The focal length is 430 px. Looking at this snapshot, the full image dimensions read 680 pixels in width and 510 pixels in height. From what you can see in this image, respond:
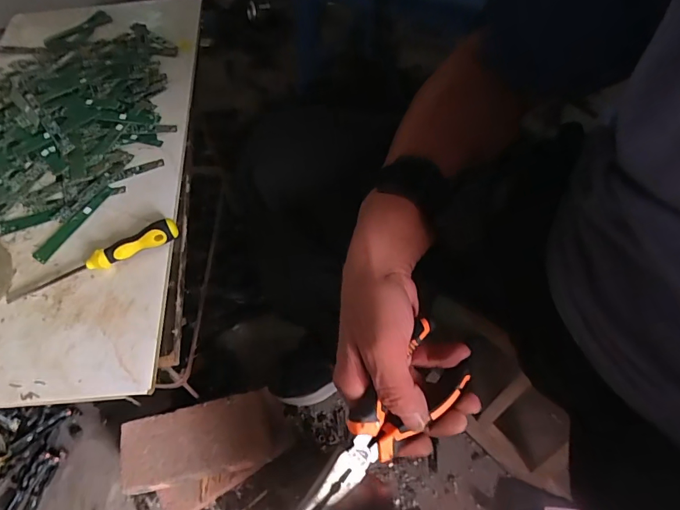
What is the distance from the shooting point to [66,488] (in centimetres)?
65.8

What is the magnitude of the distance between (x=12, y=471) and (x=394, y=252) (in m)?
0.749

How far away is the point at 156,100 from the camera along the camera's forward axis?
0.494 m

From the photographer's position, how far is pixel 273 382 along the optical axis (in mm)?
737

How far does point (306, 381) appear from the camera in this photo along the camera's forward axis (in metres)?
0.703

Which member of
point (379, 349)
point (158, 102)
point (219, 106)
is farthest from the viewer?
point (219, 106)

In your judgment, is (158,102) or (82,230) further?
(158,102)

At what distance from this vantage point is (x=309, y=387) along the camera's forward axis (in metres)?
0.709

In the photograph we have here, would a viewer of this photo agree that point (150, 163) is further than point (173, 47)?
No

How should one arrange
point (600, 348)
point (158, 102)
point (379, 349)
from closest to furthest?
1. point (379, 349)
2. point (600, 348)
3. point (158, 102)

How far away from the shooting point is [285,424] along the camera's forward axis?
720mm

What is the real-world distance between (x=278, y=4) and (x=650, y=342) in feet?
3.428

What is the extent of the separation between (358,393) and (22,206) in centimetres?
38.8

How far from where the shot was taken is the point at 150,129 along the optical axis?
0.466 metres

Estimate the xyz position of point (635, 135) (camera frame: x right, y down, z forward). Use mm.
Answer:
(179, -73, 281)

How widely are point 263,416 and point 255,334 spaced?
0.185 m

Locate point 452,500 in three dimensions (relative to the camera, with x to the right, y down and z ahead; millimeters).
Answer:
(164, 364, 665)

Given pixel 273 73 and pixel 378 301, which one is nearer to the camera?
pixel 378 301

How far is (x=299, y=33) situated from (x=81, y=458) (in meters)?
1.015

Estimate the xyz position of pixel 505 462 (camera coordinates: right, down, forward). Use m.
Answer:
(0.247, 0.314, 0.687)

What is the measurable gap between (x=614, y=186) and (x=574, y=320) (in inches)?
4.36

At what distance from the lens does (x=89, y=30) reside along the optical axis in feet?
1.850

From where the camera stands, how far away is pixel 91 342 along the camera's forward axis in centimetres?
34.4
